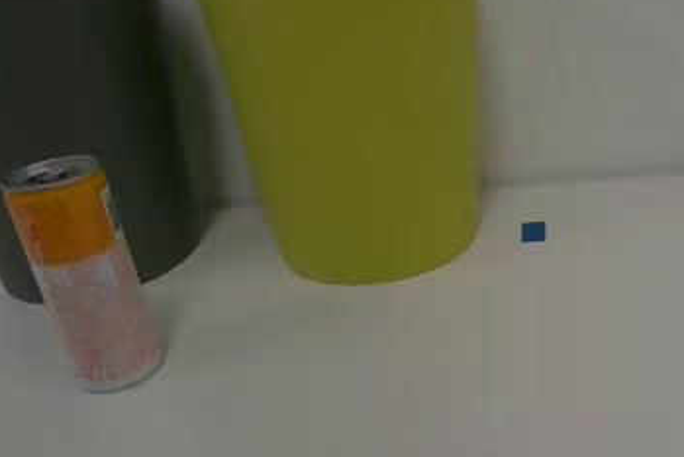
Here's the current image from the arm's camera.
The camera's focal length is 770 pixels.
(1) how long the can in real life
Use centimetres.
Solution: 13.8
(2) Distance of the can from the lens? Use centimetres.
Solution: 42.4
